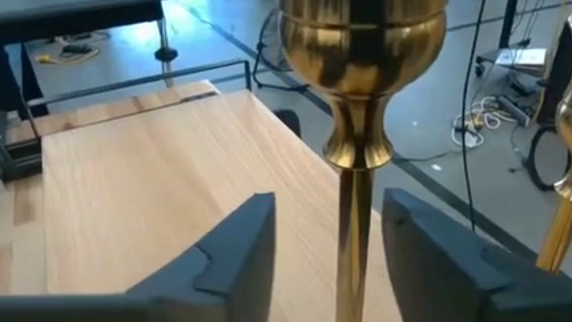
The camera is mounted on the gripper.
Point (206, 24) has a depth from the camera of 380.7 cm.
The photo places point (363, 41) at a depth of 6.7 cm.
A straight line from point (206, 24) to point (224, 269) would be 400.6 cm long.
